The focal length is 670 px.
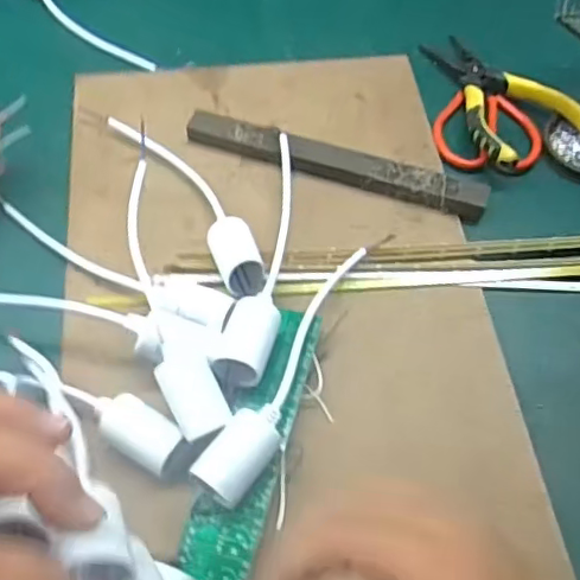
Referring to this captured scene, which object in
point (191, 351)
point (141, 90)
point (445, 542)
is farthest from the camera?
point (141, 90)

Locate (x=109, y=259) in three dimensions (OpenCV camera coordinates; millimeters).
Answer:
(-115, -20, 438)

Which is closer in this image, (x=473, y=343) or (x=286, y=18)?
(x=473, y=343)

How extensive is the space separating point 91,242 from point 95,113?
114 mm

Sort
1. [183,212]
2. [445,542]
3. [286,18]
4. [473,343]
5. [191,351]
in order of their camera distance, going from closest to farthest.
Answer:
[445,542]
[191,351]
[473,343]
[183,212]
[286,18]

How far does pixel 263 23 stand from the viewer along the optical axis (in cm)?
56.2

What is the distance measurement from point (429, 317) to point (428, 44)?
0.258 metres

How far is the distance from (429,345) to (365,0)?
338 mm

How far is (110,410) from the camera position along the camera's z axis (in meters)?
0.365

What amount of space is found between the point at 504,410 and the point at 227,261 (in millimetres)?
185

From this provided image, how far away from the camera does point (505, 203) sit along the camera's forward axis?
0.477m

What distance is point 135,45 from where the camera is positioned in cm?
54.2

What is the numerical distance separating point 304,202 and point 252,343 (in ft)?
0.420

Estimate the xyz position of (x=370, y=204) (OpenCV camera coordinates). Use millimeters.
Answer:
(56, -60, 467)

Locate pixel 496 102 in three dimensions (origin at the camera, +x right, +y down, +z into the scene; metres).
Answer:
(0.159, -0.144, 0.511)

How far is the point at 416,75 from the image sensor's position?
0.529m

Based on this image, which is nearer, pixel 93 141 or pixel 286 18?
pixel 93 141

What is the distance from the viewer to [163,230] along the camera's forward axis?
45.5 cm

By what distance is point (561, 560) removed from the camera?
34.1 cm

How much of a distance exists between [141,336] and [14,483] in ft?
0.614

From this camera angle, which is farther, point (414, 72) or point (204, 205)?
point (414, 72)

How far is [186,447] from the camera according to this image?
352 mm

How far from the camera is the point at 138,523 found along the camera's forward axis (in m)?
0.357
